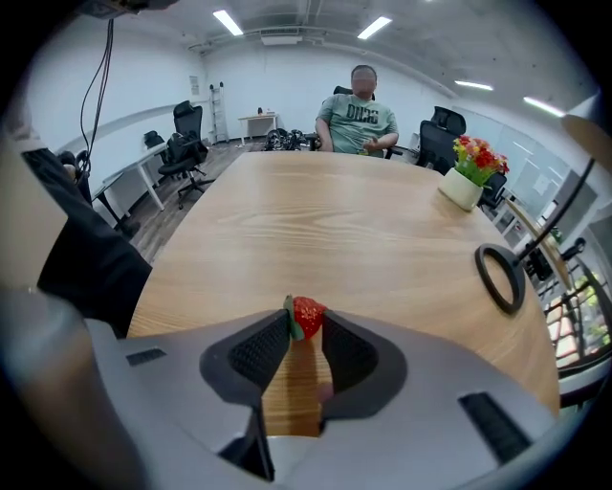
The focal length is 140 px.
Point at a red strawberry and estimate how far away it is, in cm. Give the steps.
Location: (308, 315)
Edge pixels: (295, 340), (307, 297)
Size in the image = √((307 - 295)² + (340 - 297)²) = 45 px
Physical size ≈ 3.1 cm
Depth = focal length × physical size / size in the image = 140 × 3.1 / 45 = 9.6 cm
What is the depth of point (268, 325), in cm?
6.6
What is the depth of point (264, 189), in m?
0.260
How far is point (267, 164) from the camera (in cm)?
35.1
